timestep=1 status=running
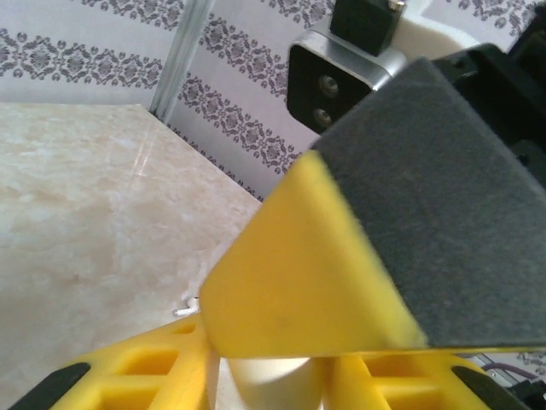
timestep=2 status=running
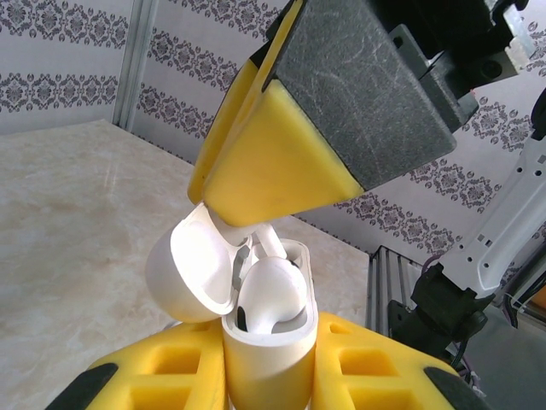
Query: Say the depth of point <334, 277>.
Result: approx. 60.8 cm
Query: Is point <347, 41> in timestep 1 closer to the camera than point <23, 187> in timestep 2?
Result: yes
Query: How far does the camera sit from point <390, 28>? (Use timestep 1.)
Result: approx. 11.5 cm
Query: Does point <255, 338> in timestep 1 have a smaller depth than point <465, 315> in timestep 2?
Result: yes
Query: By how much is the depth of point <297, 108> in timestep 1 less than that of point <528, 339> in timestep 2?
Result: 51.6 cm
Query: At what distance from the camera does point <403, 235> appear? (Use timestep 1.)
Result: approx. 5.2 cm
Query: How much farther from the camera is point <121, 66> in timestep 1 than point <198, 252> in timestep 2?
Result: 58.2 cm
